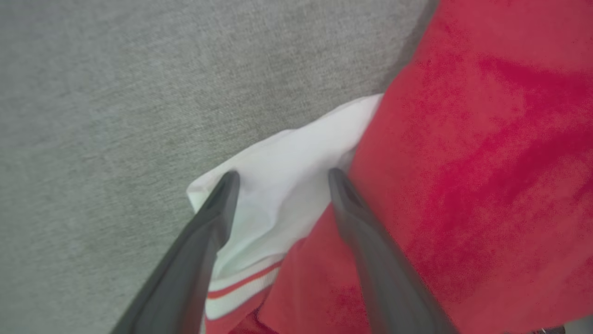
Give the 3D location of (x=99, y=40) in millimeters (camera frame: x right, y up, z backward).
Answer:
(-87, 53, -96)

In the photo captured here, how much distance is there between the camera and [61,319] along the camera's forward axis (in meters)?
0.111

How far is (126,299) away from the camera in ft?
0.368

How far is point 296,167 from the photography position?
0.104 meters

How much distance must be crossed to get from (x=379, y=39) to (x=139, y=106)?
0.364 ft

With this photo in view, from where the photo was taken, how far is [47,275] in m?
0.107

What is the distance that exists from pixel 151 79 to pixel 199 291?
0.291ft

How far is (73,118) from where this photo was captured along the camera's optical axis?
9.9 cm

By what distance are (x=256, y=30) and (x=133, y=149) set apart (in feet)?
0.253

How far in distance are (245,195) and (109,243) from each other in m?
0.071

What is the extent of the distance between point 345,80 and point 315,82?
1.3cm

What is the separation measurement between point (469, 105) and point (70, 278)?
209 millimetres

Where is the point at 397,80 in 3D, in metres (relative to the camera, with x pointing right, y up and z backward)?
(0.045, 0.036, -0.101)

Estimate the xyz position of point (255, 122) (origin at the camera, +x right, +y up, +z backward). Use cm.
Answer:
(-1.8, 1.7, -10.3)

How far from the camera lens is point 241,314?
108 mm

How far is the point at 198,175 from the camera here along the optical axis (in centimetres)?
10.5

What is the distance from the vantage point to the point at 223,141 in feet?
0.339

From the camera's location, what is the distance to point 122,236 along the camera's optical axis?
107 mm
